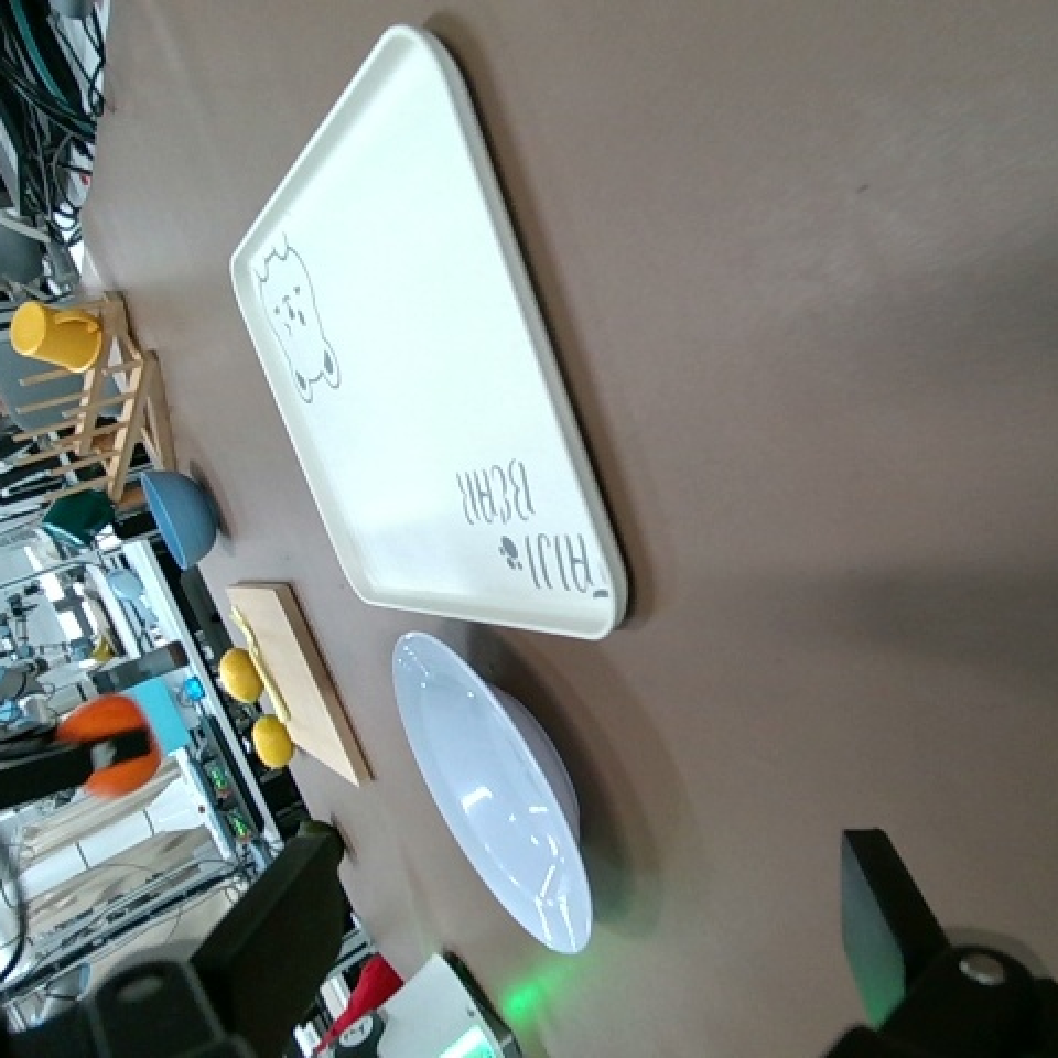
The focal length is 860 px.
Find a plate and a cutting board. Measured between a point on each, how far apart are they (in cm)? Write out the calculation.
Plate: pixel (494, 772), depth ≈ 57.7 cm
Cutting board: pixel (322, 732), depth ≈ 99.4 cm
Offset in the image plane ≈ 28.6 cm
Depth offset = 99.4 - 57.7 = 41.7 cm
Distance = √(offset in the image plane² + depth offset²) = √(28.6² + 41.7²) = 50.6 cm
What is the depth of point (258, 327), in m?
0.623
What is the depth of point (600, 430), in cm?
34.5
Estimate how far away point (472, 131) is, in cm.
32.3
